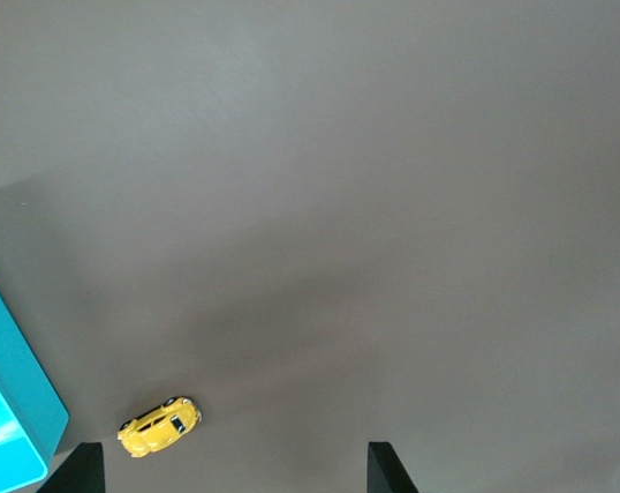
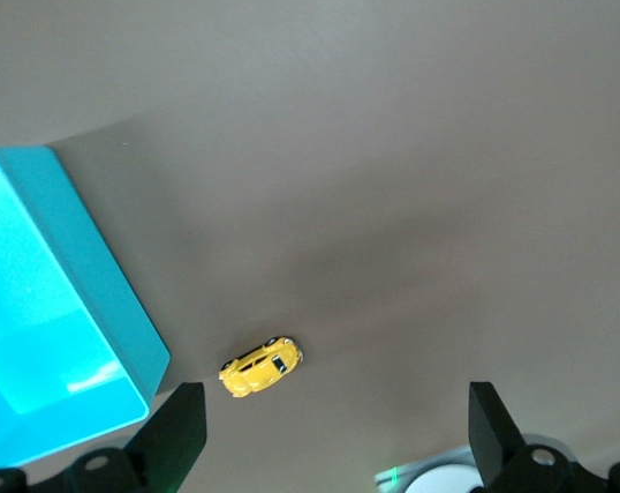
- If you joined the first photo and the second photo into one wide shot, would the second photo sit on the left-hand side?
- yes
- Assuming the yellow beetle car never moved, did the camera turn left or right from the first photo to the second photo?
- left
